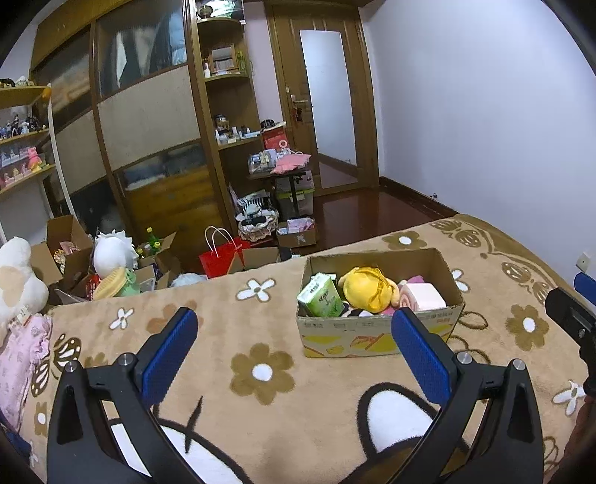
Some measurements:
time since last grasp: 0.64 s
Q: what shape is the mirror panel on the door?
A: a tall rectangle
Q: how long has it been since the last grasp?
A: it's been 0.64 s since the last grasp.
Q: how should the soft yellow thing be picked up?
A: squeeze it gently and lift straight up
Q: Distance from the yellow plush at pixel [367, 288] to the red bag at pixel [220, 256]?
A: Roughly 75.8 centimetres
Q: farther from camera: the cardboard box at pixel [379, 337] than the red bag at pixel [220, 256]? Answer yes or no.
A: No
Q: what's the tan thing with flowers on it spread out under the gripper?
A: a blanket
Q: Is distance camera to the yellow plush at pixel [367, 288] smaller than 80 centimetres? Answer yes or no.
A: Yes
